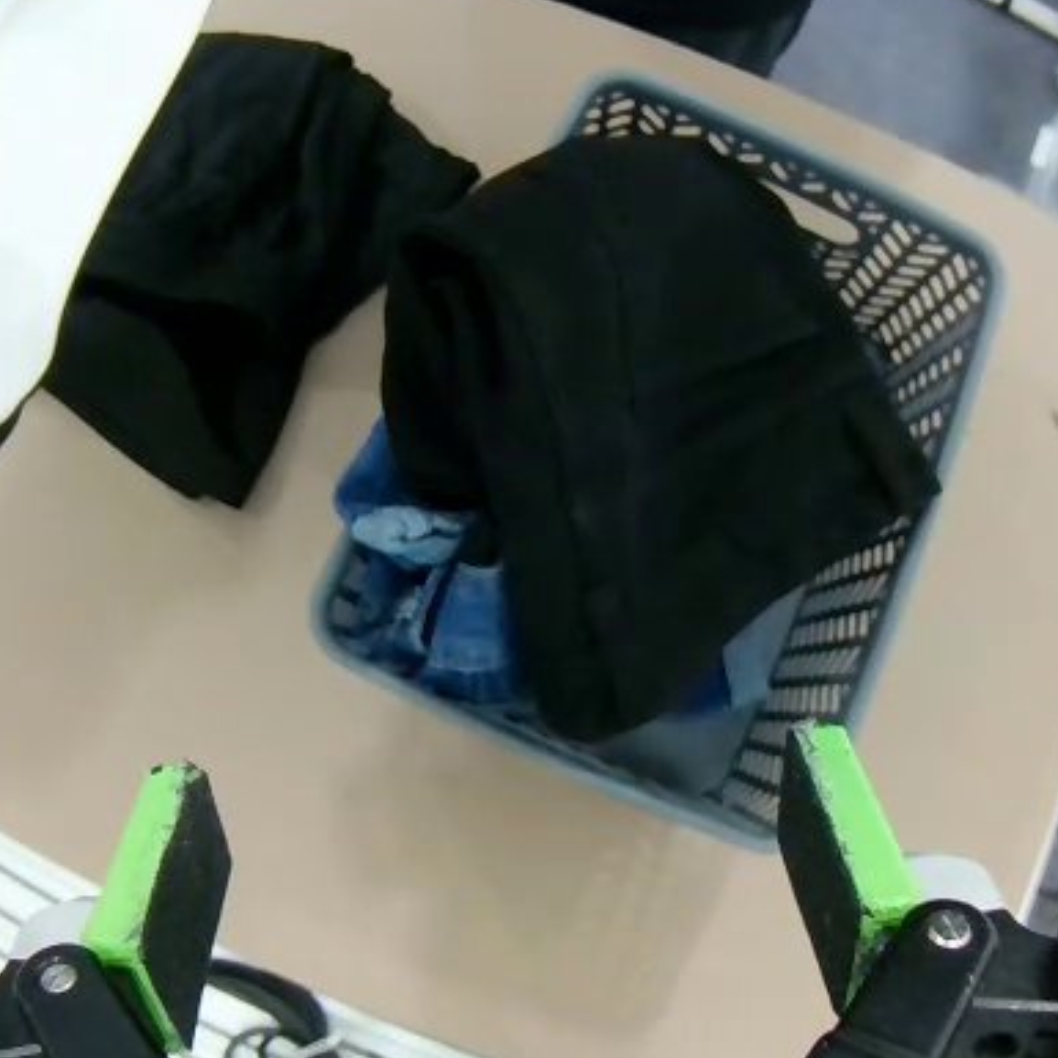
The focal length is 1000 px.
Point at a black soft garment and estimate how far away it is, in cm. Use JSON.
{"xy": [630, 375], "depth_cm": 36.8}
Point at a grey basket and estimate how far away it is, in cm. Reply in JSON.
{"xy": [916, 278], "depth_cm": 48.4}
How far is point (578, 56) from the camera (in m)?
0.59
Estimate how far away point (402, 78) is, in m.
0.58
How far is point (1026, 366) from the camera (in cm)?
56.6
